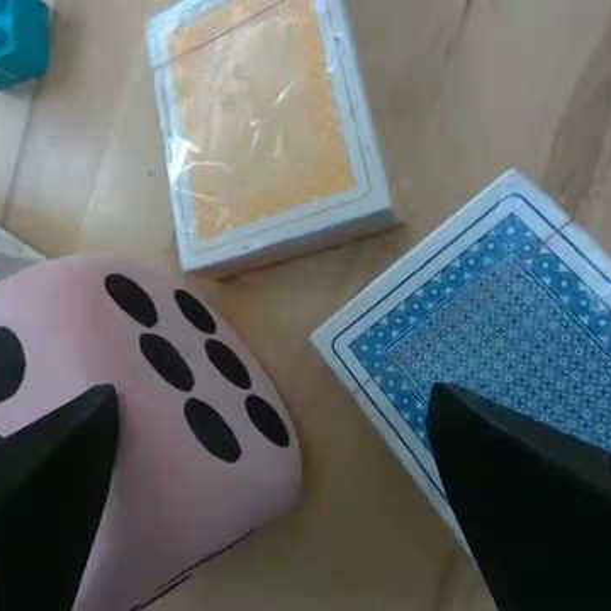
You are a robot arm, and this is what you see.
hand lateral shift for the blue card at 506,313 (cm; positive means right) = 5.3
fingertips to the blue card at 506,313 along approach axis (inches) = 0.8
